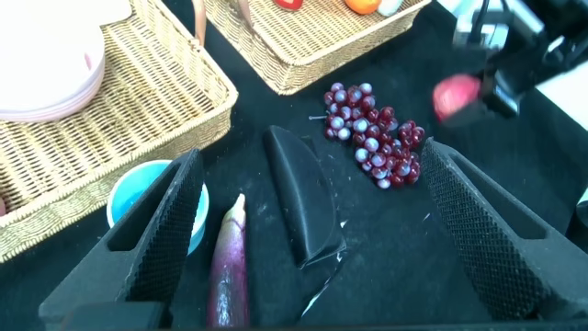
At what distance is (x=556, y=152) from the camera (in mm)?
571

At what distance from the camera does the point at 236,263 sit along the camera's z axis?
0.296m

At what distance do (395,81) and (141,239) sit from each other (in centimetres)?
54.5

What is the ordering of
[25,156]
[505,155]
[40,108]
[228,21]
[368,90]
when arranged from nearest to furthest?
[40,108]
[25,156]
[368,90]
[228,21]
[505,155]

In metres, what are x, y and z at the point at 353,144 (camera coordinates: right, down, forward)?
(0.098, -0.029, 0.448)

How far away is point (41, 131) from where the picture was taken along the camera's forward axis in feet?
1.076

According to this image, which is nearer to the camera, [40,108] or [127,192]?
[127,192]

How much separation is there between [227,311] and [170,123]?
234mm

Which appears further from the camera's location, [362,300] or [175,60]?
[175,60]

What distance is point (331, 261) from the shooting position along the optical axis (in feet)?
1.177

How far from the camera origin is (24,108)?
0.918 ft

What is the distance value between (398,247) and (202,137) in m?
0.288

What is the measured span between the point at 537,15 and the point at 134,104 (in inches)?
18.77

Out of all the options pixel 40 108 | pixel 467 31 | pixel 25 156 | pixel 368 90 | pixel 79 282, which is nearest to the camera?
pixel 79 282

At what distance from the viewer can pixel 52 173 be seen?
312 mm

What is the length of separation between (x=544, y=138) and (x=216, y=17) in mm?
656

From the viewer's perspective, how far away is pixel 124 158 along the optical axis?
0.279m

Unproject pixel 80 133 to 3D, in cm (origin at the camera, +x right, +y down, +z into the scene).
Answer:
(-23.9, -3.5, 33.9)

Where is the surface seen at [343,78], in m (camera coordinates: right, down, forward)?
(0.094, -0.146, 0.506)

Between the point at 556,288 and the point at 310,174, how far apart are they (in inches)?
12.00

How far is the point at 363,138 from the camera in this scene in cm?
40.8

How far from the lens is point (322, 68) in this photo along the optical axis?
18.31 inches

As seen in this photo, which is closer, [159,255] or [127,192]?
[159,255]
